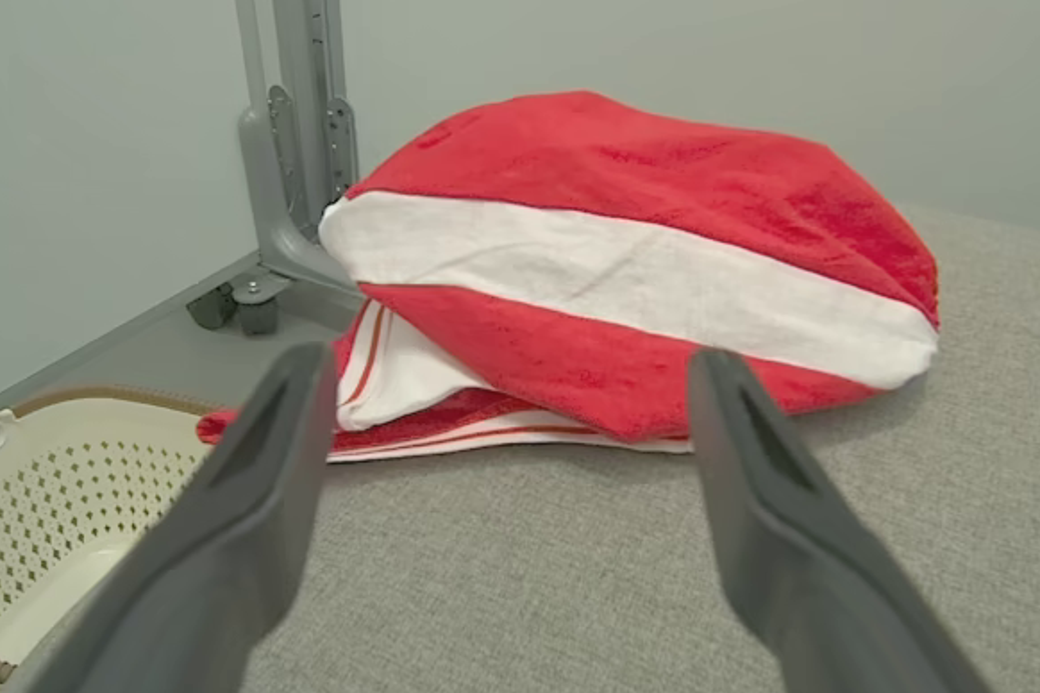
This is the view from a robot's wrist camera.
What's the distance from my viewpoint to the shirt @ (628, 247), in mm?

~305 mm

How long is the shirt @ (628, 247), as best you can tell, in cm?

~21.4 cm

